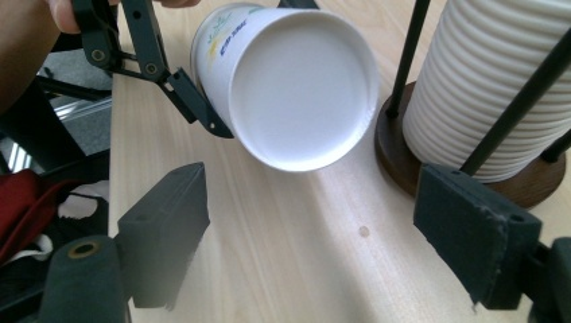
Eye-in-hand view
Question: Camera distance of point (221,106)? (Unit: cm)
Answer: 10.0

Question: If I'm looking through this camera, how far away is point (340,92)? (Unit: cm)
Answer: 10.2

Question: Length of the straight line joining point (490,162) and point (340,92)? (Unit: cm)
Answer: 10.0

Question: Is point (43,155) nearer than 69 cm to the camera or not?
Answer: Yes

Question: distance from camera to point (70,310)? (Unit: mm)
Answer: 46

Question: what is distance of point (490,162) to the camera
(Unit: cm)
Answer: 14.8

